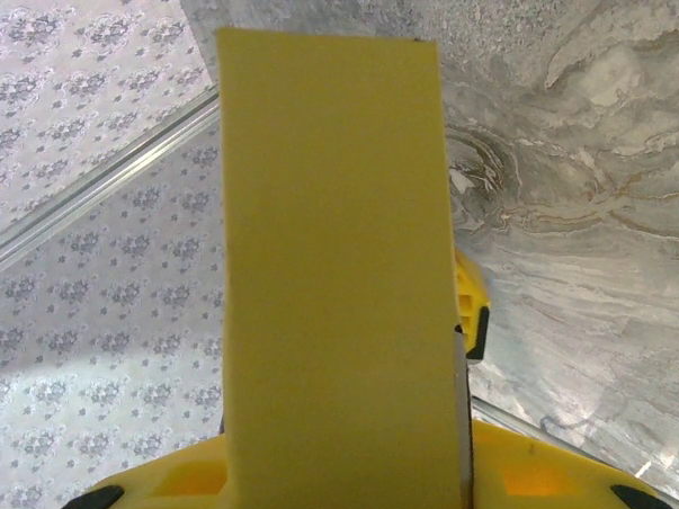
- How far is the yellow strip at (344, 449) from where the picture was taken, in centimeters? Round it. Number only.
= 6
